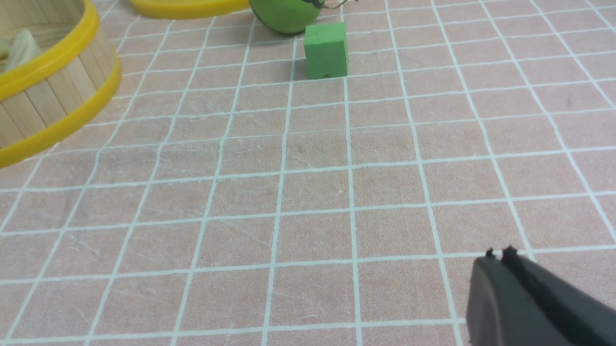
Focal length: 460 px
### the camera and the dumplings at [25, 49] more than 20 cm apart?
Yes.

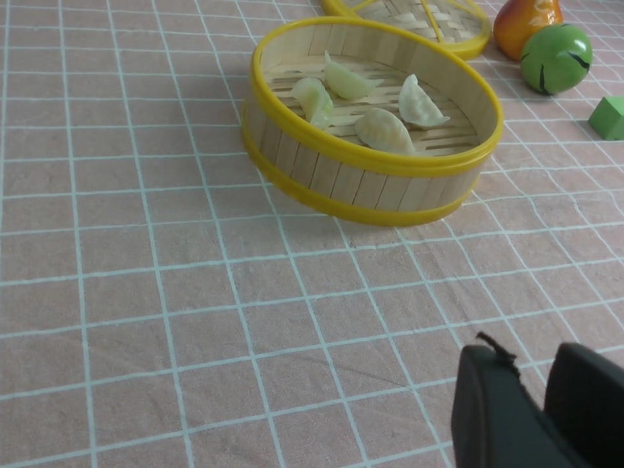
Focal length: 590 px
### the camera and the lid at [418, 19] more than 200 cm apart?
No.

